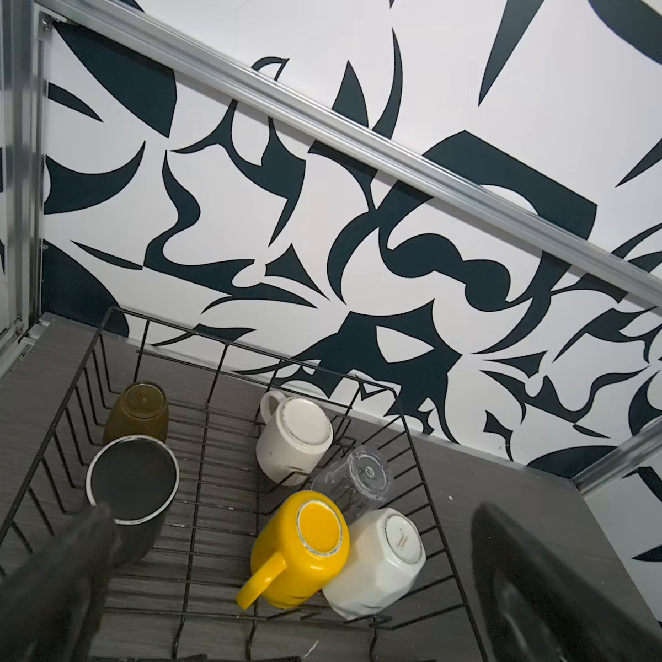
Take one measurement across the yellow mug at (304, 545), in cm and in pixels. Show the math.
Actual size ≈ 11.3 cm
Opposite edges: (265, 597), (335, 506)
Size in the image = √((335 - 265)² + (597 - 506)²) = 115 px
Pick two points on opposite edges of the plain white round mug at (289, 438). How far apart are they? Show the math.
Actual size ≈ 9.5 cm
Opposite edges: (260, 436), (331, 442)
Size in the image = √((331 - 260)² + (442 - 436)²) = 71 px
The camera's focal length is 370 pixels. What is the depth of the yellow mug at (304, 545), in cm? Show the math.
Depth = focal length × actual size / size in the image = 370 × 11.3 / 115 = 36.4 cm
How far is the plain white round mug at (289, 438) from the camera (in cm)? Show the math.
Depth = focal length × actual size / size in the image = 370 × 9.5 / 71 = 49.5 cm
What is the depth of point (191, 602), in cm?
38.5
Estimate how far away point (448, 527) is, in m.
0.612
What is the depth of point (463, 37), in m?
0.405
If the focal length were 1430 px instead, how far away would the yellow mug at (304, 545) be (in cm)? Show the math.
Depth = focal length × actual size / size in the image = 1430 × 11.3 / 115 = 140.5 cm
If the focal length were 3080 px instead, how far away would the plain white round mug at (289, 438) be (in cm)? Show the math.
Depth = focal length × actual size / size in the image = 3080 × 9.5 / 71 = 412.1 cm
